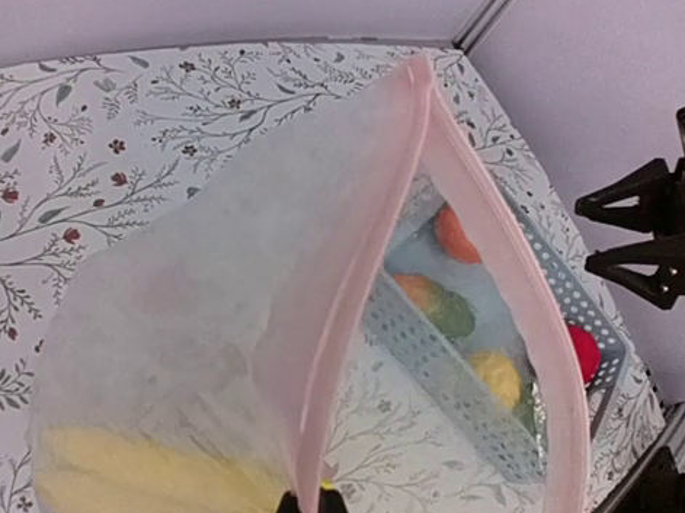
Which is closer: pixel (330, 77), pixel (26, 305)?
It's pixel (26, 305).

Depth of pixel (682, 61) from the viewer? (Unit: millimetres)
The depth is 554 mm.

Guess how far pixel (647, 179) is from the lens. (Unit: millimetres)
Roughly 314 mm.

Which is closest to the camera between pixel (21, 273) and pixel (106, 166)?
Pixel (21, 273) is the nearer one.

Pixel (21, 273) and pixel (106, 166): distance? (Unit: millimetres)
I get 135 mm.

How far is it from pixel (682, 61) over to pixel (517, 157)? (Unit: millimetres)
My estimate is 299 mm.

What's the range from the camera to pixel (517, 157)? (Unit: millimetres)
That's 719 mm.

